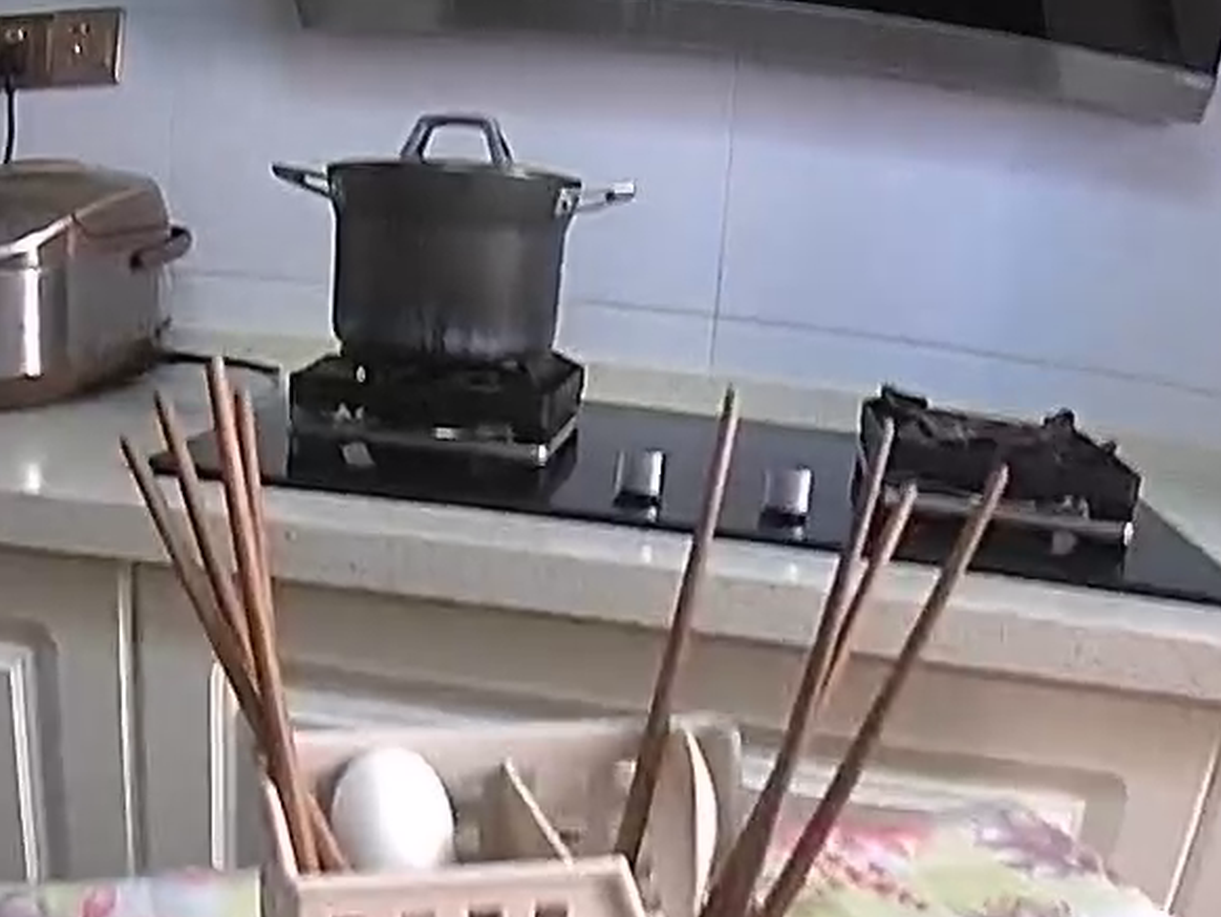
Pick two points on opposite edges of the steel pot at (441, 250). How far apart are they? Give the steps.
Real size ≈ 26.0 cm
Edges: (332, 283), (634, 189)
Size in the image = √((634 − 332)² + (283 − 189)²) = 316 px
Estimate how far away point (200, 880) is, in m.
0.564
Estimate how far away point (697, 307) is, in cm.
128.3
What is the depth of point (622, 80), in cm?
122.7
